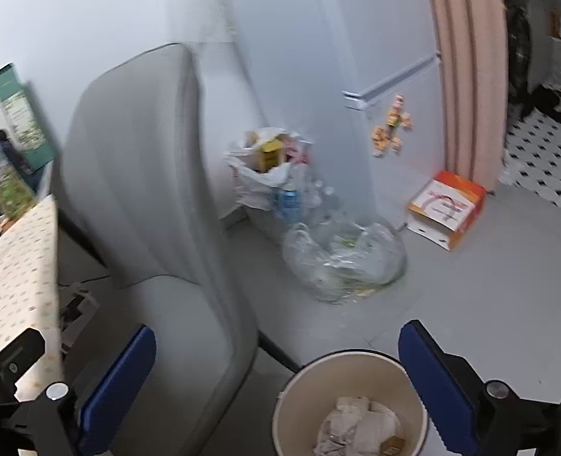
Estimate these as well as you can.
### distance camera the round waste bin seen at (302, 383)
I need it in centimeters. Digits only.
50.0

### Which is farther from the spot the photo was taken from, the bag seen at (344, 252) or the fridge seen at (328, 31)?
bag

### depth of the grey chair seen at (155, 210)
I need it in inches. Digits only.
23.5

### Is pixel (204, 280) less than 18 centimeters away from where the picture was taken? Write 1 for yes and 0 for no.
0

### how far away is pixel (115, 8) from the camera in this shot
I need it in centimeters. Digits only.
75.9

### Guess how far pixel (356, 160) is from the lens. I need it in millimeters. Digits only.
932

